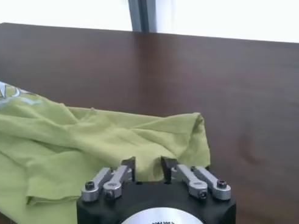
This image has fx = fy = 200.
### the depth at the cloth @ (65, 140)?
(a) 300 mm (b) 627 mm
(a) 300 mm

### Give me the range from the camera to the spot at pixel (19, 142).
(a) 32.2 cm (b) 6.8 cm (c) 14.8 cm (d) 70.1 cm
(a) 32.2 cm

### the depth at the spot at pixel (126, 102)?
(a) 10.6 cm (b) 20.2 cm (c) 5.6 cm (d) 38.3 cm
(d) 38.3 cm

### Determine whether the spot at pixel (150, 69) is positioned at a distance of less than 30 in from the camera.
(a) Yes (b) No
(a) Yes

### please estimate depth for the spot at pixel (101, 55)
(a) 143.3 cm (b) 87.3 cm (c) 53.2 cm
(c) 53.2 cm

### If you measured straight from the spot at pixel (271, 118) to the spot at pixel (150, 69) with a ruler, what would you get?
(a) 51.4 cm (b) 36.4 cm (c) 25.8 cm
(c) 25.8 cm

